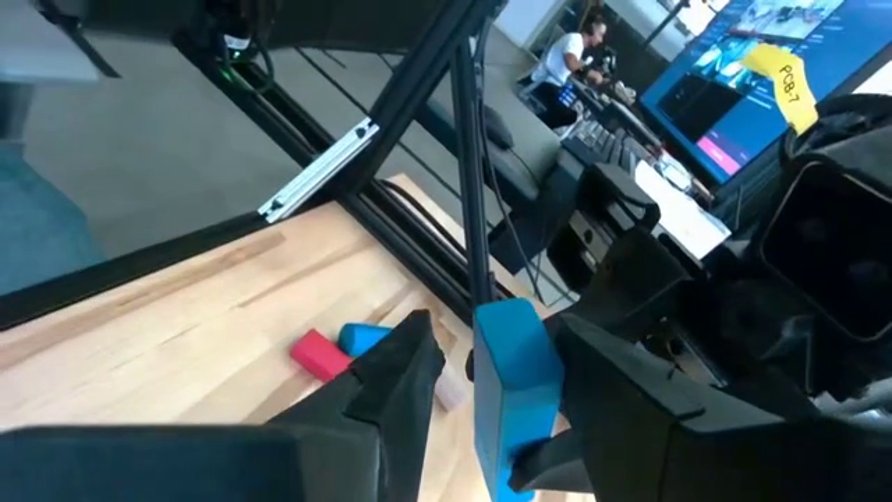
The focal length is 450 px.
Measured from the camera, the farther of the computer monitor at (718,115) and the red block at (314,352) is the computer monitor.
